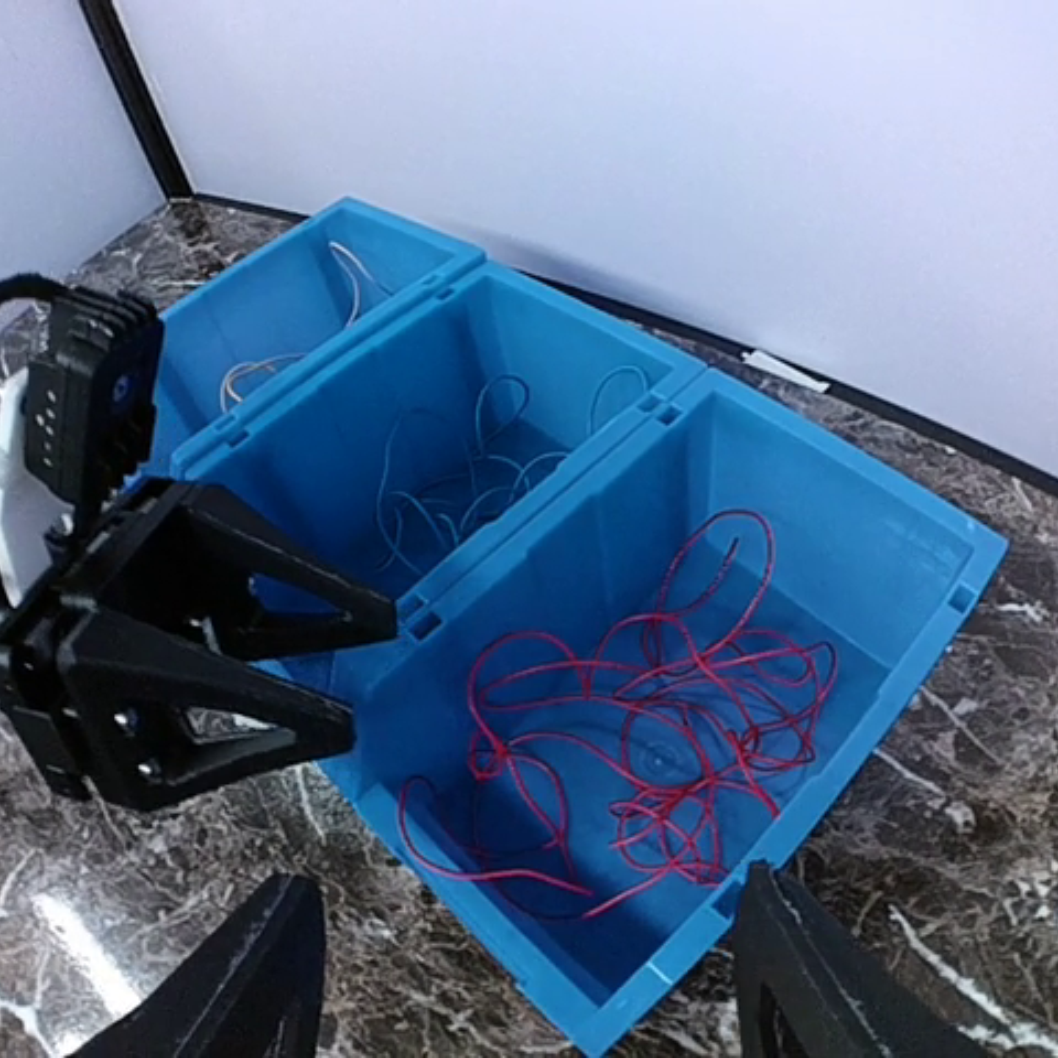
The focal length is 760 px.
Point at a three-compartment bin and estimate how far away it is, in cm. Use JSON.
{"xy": [510, 461], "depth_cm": 45.3}
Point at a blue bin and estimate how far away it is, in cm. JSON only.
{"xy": [285, 303], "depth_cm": 48.8}
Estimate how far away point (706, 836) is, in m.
0.309
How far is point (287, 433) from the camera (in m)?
0.365
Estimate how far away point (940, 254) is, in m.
0.373
